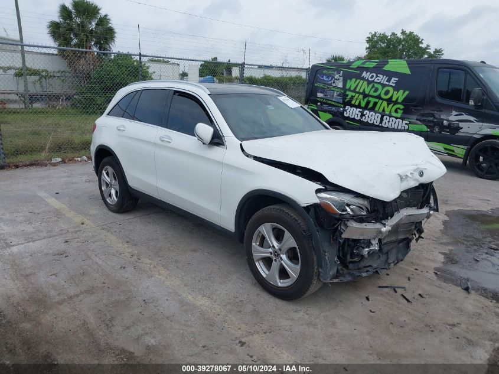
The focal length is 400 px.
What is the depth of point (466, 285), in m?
3.861
